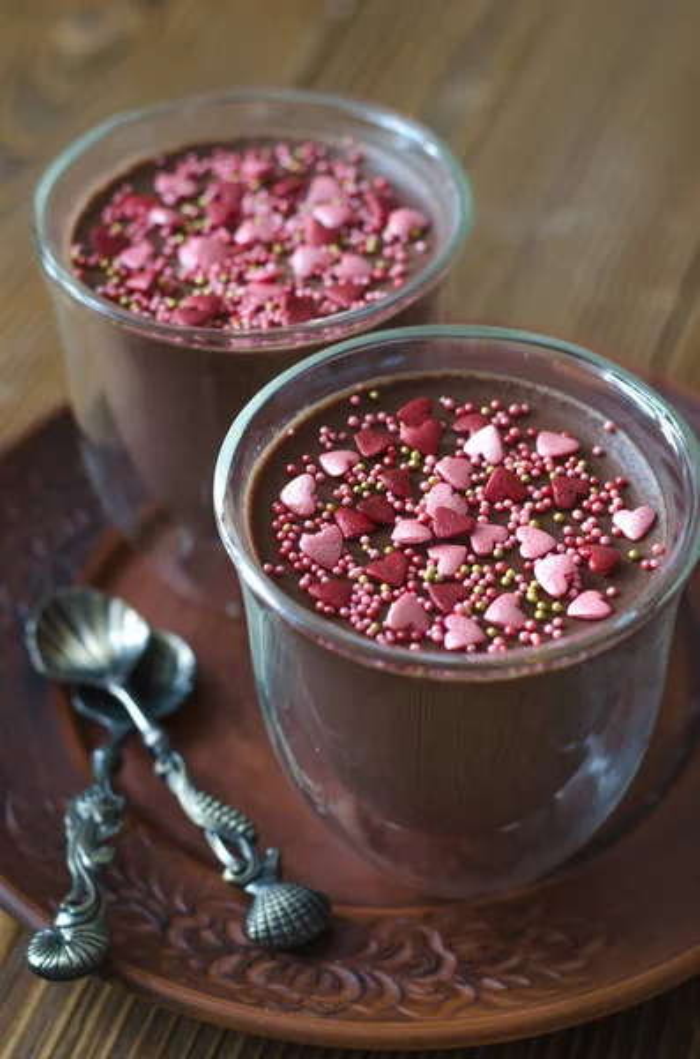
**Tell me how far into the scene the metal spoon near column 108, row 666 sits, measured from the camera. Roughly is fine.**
Maybe 42cm.

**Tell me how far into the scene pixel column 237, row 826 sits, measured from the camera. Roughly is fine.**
Maybe 39cm.

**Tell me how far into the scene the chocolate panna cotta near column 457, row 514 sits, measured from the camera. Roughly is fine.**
Maybe 37cm.

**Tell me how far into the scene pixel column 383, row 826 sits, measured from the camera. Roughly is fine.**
Maybe 38cm.

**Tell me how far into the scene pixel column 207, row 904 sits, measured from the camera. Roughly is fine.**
Maybe 38cm.

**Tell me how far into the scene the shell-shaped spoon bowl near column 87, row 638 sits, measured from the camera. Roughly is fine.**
Maybe 42cm.

